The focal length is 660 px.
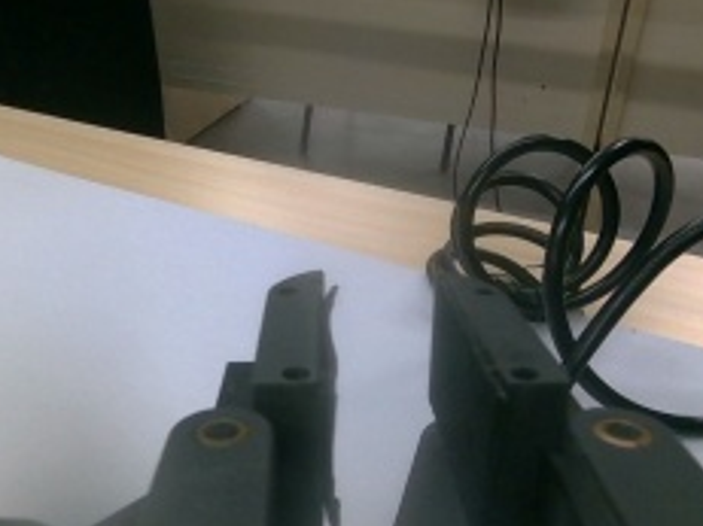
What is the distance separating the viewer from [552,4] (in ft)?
4.227

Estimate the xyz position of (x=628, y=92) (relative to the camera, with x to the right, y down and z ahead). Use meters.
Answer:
(0.540, -0.333, 1.330)

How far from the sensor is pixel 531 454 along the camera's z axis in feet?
0.251

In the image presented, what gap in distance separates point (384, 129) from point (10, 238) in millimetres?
1652

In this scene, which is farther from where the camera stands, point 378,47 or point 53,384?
point 378,47

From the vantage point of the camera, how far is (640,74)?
1.304 m

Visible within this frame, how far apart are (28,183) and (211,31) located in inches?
50.74

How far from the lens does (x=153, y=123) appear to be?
134.6 centimetres

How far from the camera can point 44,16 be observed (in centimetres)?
107.3

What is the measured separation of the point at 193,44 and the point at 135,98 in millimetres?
412

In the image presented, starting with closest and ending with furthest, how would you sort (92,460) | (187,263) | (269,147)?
(92,460) → (187,263) → (269,147)

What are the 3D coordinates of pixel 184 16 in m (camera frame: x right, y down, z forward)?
(-0.406, -0.595, 1.600)

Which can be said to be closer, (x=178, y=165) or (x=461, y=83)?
(x=178, y=165)

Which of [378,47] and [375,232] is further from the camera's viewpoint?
[378,47]

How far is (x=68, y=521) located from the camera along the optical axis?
21.7 cm

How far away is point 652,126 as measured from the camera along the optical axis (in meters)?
1.348

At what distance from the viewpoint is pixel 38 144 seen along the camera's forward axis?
512mm

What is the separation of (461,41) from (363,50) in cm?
21.8

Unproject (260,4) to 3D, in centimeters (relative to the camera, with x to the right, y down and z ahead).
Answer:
(-20.9, -58.5, 151.1)

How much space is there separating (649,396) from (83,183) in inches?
13.35

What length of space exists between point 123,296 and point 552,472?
11.00 inches

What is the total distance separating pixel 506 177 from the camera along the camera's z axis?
0.312m

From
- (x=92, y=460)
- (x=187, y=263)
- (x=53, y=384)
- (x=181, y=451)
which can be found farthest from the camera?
(x=187, y=263)
